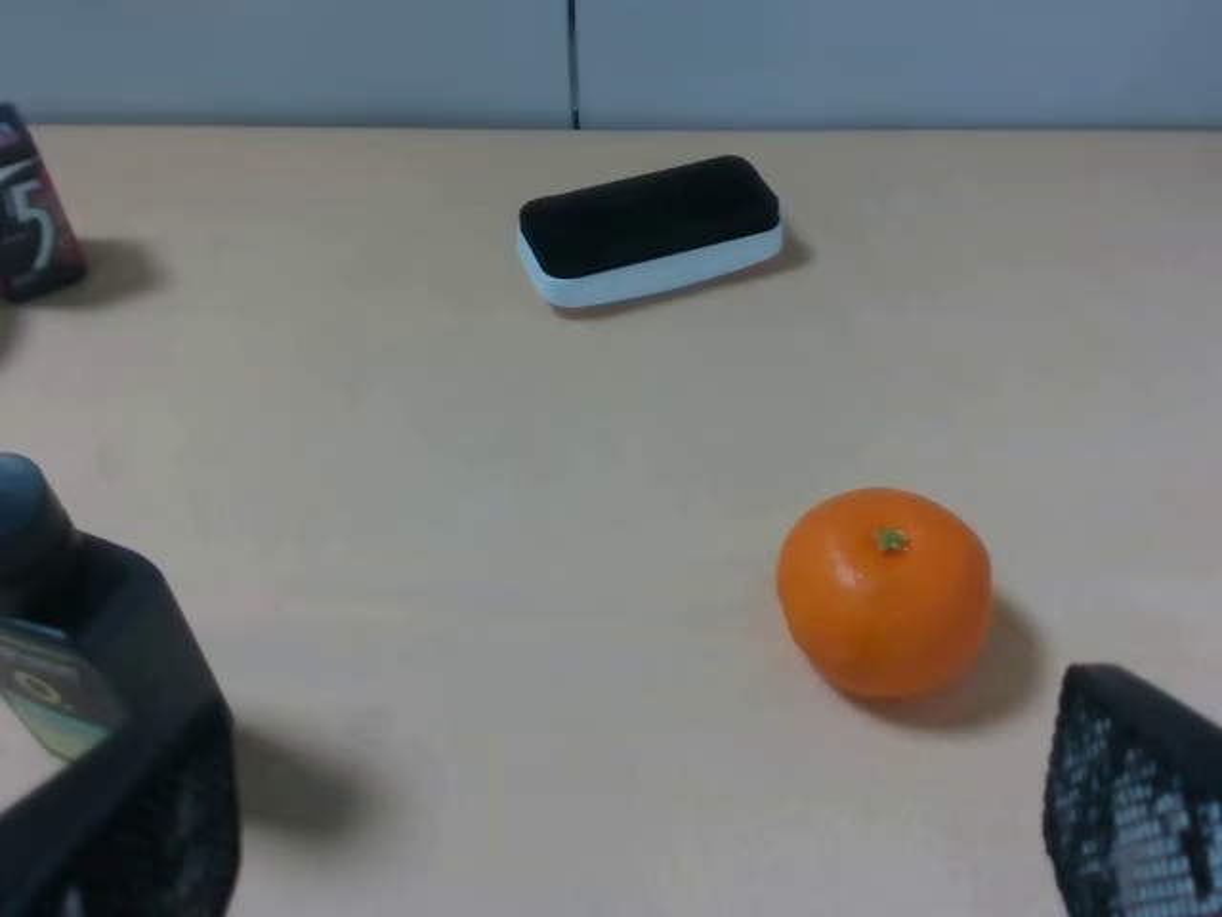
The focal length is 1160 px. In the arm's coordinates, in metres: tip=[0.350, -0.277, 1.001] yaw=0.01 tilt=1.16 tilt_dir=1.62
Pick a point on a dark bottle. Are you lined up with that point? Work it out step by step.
Dark bottle: pixel (107, 682)
Going straight down, the gripper lands: below the picture
Gap right in the picture ≈ -0.156 m
Gap up in the picture ≈ 0.130 m
Picture right, in the arm's axes = (cos(yaw), sin(yaw)) = (cos(0.01), sin(0.01)) = (1.000, 0.010)
Picture up, in the arm's axes = (-sin(yaw), cos(yaw)) = (-0.010, 1.000)
Move = gap right × picture right + gap up × picture up = -0.156 × (1.000, 0.010) + 0.130 × (-0.010, 1.000) = (-0.157, 0.128) m
Target = tip + move = (0.350, -0.277) + (-0.157, 0.128) = (0.193, -0.149) m
Length of the move = √((-0.157)² + 0.128²) = 0.203 m
Lined up (within 0.02 m)? 0.203 ≥ 0.02, so no
